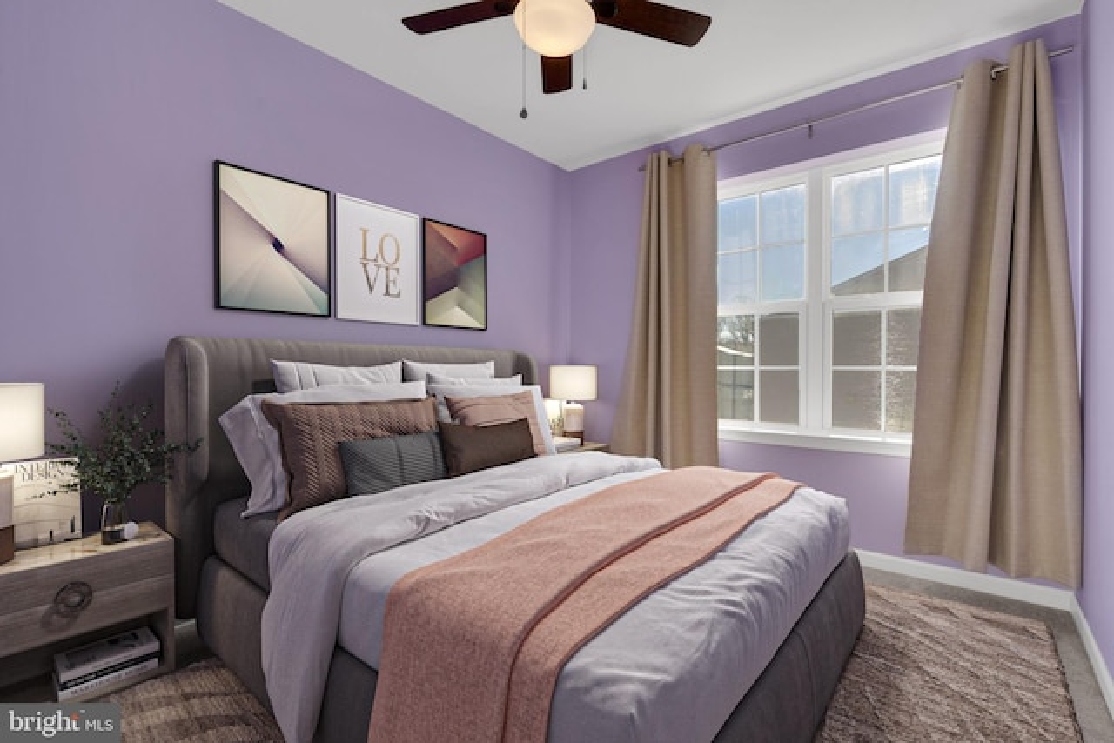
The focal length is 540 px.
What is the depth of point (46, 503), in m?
1.83
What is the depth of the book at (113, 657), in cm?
183.5
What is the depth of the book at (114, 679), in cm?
178.4
